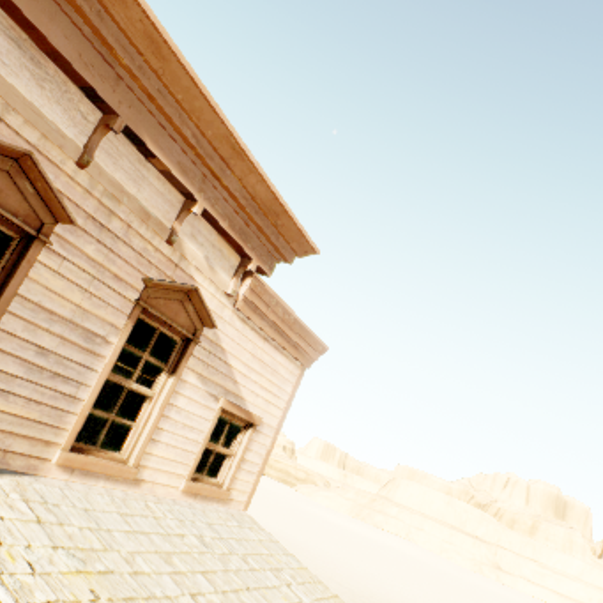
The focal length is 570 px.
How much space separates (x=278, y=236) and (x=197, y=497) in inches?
154

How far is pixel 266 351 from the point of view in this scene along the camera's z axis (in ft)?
29.1

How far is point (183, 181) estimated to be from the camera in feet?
20.3

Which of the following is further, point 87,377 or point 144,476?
point 144,476

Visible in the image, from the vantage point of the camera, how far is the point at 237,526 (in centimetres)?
842

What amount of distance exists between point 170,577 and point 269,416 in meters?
4.09

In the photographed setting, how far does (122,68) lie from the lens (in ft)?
17.0

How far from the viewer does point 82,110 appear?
5249 millimetres

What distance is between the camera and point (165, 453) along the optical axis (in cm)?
734

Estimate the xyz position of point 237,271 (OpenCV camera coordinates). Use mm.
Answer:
(-825, -392, 7701)

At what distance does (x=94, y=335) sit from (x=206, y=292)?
1697 mm

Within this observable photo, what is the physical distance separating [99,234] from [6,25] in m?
1.88

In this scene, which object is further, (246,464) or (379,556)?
(379,556)

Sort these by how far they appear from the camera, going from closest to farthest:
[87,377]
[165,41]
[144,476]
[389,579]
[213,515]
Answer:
[165,41] < [87,377] < [144,476] < [213,515] < [389,579]

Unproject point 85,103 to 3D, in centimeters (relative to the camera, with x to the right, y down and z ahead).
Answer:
(-190, -176, 526)

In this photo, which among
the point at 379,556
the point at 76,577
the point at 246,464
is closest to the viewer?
the point at 76,577

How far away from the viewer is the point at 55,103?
16.5ft

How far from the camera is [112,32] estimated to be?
490cm

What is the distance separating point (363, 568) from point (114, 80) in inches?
1681

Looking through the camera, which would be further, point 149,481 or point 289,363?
point 289,363

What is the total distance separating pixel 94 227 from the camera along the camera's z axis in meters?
5.64

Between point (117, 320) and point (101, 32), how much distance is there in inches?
109

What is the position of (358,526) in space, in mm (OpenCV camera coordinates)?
(8041, 31072, 76842)
